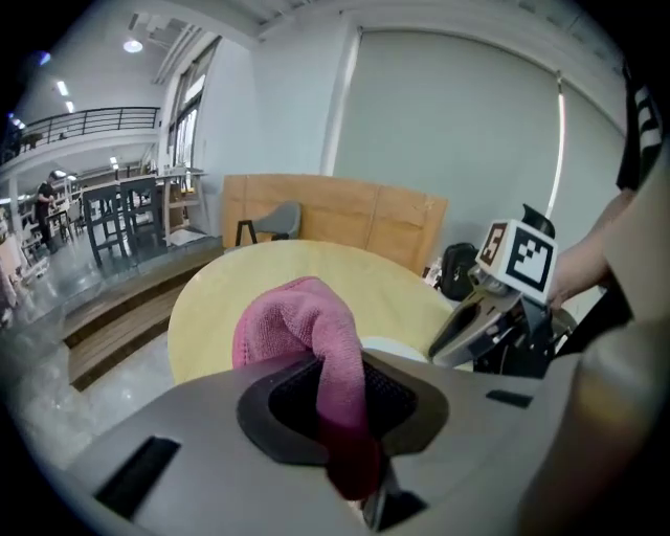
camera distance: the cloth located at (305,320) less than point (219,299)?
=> yes
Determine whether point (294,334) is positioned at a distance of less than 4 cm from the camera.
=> no
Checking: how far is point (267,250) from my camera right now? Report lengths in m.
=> 0.454 m
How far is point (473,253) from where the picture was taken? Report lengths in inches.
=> 34.5 in
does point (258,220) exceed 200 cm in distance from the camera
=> no
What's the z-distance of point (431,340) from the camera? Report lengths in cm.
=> 24.6 cm
